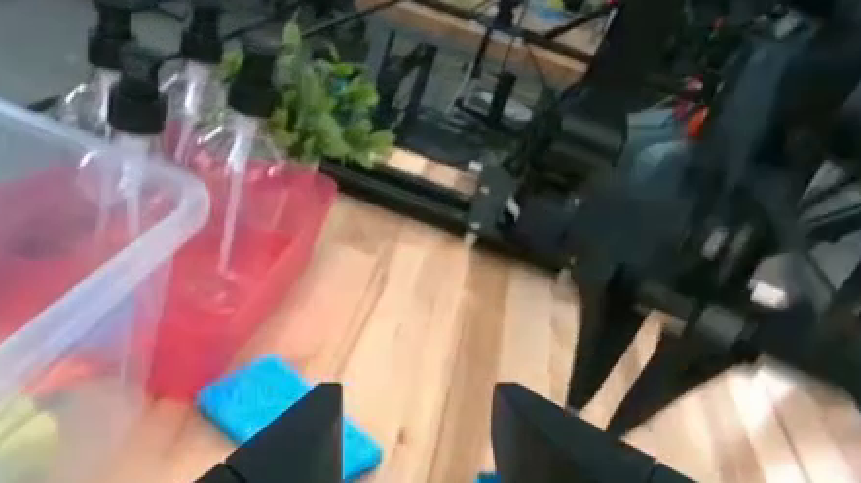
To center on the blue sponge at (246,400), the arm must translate left.
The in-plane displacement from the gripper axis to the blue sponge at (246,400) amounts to 8.4 centimeters left and 13.4 centimeters down.
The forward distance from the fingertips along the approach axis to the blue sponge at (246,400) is 25.2 centimeters.
